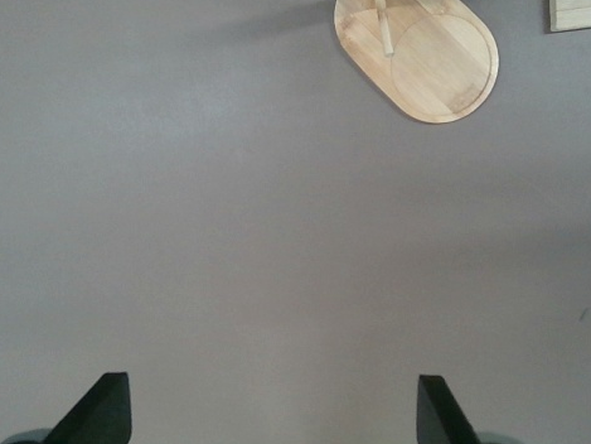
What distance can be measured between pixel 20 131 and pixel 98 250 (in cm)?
18.9

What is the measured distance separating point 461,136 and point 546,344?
30.1cm

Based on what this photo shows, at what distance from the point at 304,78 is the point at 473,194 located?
0.260m

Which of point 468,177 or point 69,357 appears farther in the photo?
point 69,357

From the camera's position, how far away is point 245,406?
701 mm

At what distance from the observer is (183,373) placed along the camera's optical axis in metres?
0.701

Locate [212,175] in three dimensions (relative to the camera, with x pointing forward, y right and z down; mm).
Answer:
(645, -109, -61)

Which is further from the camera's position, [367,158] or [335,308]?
[335,308]

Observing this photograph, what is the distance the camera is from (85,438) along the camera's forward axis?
0.398ft

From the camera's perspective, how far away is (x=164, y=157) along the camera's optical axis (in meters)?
0.646

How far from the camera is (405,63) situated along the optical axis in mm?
589

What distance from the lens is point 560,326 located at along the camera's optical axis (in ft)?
2.091

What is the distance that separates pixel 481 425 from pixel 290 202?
409 mm

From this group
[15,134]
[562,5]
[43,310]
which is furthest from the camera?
[43,310]

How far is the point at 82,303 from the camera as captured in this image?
695mm

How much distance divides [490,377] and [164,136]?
545 millimetres

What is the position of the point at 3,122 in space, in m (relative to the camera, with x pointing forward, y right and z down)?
(0.659, -0.394, -0.133)

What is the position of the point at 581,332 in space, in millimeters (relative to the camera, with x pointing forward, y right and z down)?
(636, 379, 146)

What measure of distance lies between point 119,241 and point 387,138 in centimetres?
38.6

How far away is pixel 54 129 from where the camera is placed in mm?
653

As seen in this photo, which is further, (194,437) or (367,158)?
(194,437)

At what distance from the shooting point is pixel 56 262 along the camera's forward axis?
0.688 metres

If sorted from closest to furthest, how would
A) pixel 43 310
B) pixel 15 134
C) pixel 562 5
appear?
pixel 562 5, pixel 15 134, pixel 43 310
